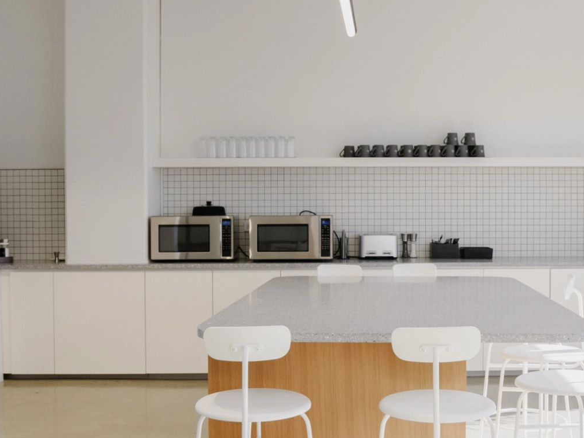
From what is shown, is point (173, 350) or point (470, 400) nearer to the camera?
point (470, 400)

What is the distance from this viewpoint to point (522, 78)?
647 centimetres

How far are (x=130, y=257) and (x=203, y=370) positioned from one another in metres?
1.01

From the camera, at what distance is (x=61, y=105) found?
21.7 ft

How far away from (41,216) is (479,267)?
3479 millimetres

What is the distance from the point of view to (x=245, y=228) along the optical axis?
258 inches

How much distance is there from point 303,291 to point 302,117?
3.04m

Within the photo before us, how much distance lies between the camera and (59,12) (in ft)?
21.8

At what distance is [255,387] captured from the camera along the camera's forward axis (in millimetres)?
2926

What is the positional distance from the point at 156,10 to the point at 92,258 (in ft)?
6.60

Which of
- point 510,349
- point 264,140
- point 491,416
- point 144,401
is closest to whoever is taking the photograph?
point 491,416

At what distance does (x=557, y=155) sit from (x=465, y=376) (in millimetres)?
4080

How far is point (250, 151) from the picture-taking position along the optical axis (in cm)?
636

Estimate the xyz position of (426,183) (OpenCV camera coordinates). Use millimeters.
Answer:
(1089, -288, 6541)

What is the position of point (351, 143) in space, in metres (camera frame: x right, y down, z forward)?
(0.48, -0.60, 6.56)

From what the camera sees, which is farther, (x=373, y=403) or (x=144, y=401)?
(x=144, y=401)

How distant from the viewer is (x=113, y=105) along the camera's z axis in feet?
20.3

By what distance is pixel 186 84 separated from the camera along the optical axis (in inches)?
261

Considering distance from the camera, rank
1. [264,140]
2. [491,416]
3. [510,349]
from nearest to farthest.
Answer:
[491,416]
[510,349]
[264,140]

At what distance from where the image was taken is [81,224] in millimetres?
6196

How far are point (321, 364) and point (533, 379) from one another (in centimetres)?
76

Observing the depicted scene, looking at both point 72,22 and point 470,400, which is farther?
point 72,22

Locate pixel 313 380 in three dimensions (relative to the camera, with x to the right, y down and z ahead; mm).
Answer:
(77, 581, 2881)
